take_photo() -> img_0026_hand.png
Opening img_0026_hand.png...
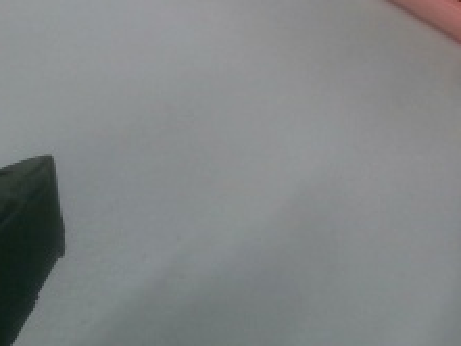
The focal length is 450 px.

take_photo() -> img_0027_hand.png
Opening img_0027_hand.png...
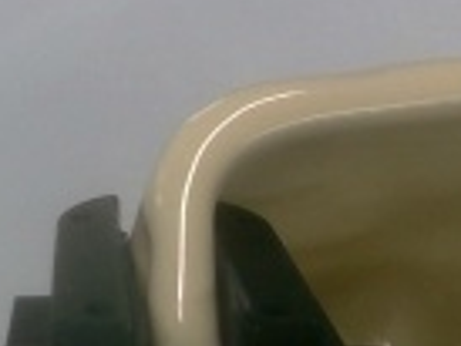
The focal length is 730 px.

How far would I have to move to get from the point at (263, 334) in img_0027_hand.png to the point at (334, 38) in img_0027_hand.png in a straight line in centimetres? 16.4 cm
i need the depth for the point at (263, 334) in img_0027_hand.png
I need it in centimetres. 7.8 cm
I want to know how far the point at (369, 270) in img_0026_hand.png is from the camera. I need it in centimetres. 14.7 cm
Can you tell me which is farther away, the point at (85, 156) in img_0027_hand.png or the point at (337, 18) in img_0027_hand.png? the point at (337, 18) in img_0027_hand.png
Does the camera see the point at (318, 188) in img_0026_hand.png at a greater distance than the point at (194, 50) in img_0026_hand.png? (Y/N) N
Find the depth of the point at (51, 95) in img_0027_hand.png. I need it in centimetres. 20.1 cm
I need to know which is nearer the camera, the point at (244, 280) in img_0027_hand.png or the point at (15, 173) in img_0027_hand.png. the point at (244, 280) in img_0027_hand.png
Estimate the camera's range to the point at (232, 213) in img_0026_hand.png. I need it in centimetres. 15.5 cm
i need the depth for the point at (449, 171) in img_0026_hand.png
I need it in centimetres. 17.4 cm
